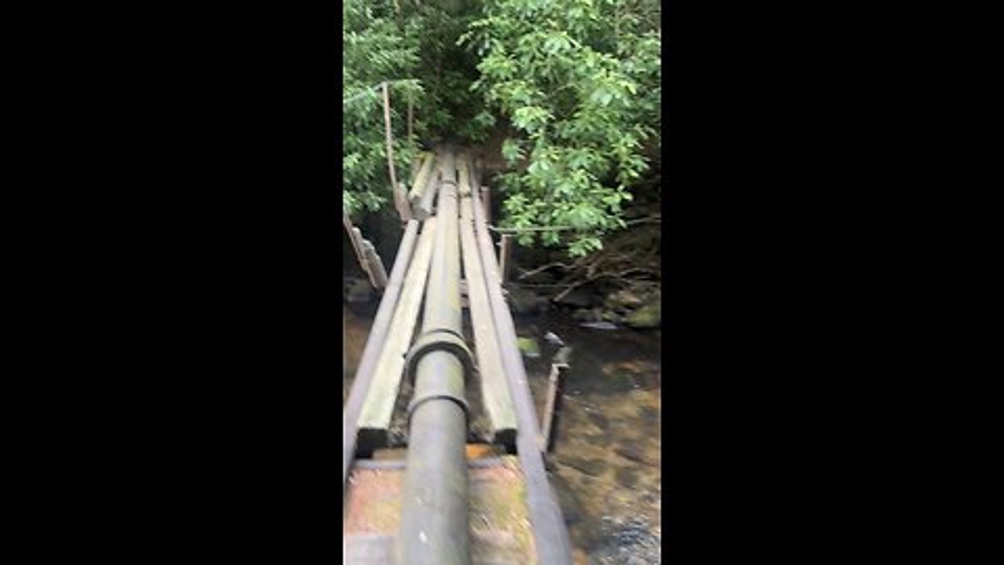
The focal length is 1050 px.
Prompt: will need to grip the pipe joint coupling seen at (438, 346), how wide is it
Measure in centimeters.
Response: 25.5

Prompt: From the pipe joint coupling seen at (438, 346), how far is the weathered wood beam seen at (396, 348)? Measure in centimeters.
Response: 47.6

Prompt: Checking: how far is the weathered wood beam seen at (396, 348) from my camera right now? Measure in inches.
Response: 194.6

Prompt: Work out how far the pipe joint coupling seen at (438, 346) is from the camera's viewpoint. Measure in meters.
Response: 4.523

